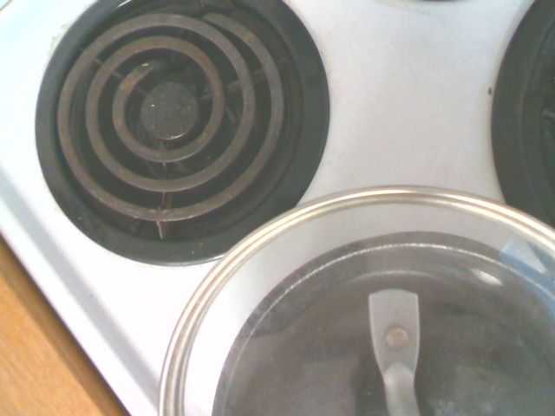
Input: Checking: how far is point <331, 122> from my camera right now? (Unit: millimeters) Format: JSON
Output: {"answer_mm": 312}
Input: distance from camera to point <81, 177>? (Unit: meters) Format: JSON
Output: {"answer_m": 0.319}
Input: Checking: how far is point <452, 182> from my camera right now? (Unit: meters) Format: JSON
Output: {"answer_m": 0.301}
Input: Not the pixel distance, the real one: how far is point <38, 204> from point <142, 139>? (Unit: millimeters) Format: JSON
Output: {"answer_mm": 79}
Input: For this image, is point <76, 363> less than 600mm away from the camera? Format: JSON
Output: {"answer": true}
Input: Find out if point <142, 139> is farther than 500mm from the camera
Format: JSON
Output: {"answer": false}
